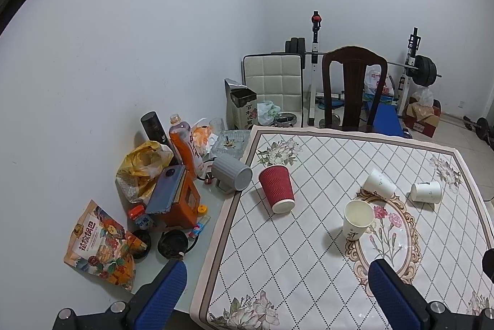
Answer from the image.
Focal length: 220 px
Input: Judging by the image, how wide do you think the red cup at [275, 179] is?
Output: 7.3 cm
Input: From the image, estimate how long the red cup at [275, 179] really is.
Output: 13.0 cm
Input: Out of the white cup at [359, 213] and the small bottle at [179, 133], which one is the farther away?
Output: the small bottle
